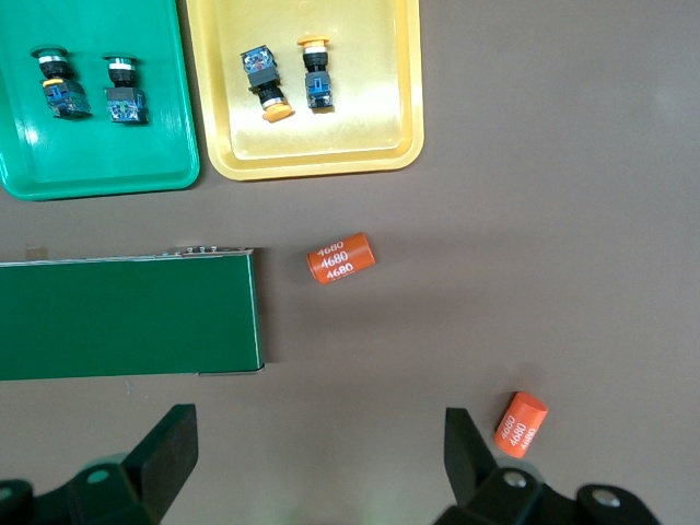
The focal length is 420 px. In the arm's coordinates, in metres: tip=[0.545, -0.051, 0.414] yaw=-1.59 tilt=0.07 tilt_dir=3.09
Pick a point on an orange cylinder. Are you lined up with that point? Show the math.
Orange cylinder: pixel (348, 256)
Where the gripper would land: (341, 254)
Gap right in the picture ~ 0.008 m
Gap up in the picture ~ -0.003 m
Picture right, in the arm's axes = (cos(yaw), sin(yaw)) = (cos(-1.59), sin(-1.59)) = (-0.019, -1.000)
Picture up, in the arm's axes = (-sin(yaw), cos(yaw)) = (1.000, -0.019)
Move = gap right * picture right + gap up * picture up = 0.008 * (-0.019, -1.000) + (-0.003) * (1.000, -0.019) = (-0.003, -0.008) m
New position = tip + move = (0.545, -0.051) + (-0.003, -0.008) = (0.542, -0.059) m
Distance to move = sqrt((-0.003)**2 + (-0.008)**2) = 0.009 m
Lined up (within 0.02 m)? 0.009 < 0.02, so yes
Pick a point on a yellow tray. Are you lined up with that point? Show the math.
Yellow tray: pixel (373, 131)
Where the gripper would land: (341, 254)
Gap right in the picture ~ 0.043 m
Gap up in the picture ~ 0.152 m
Picture right, in the arm's axes = (cos(yaw), sin(yaw)) = (cos(-1.59), sin(-1.59)) = (-0.019, -1.000)
Picture up, in the arm's axes = (-sin(yaw), cos(yaw)) = (1.000, -0.019)
Move = gap right * picture right + gap up * picture up = 0.043 * (-0.019, -1.000) + 0.152 * (1.000, -0.019) = (0.151, -0.046) m
New position = tip + move = (0.545, -0.051) + (0.151, -0.046) = (0.696, -0.097) m
Distance to move = sqrt(0.151**2 + (-0.046)**2) = 0.158 m
Lined up (within 0.02 m)? 0.158 >= 0.02, so no
